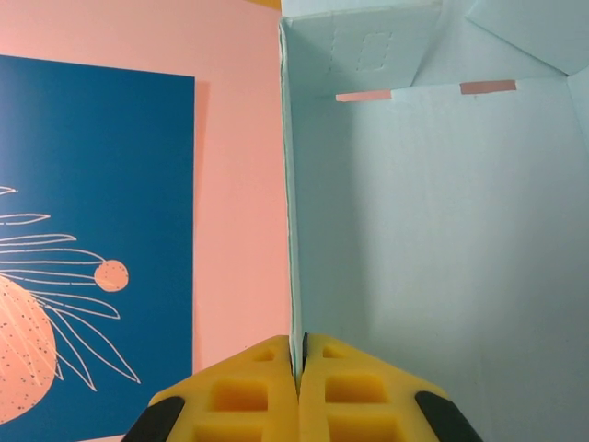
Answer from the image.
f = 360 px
Find the depth of the paper box located at (442, 230). I need it in cm. Roughly is fine. Just the number. -> 11
What's the camera depth reading for the point at (85, 219)? I need it in cm. Roughly is fine. Just the number. -> 40
Hey, which is nearer the camera, the point at (268, 301) or the point at (526, 238)? -> point at (526, 238)
the depth at the point at (456, 111)? I need it in cm. Roughly is fine. Just the number. -> 12
